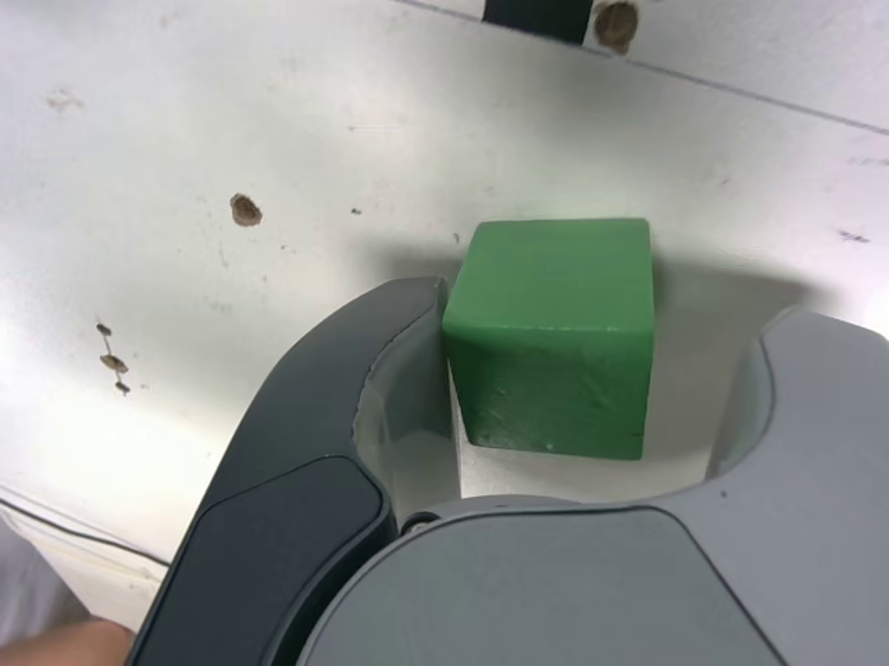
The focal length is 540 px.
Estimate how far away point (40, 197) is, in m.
0.168
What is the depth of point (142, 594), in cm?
46.8
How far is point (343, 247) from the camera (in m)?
0.152
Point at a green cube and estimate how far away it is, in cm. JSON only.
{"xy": [547, 325], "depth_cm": 10.0}
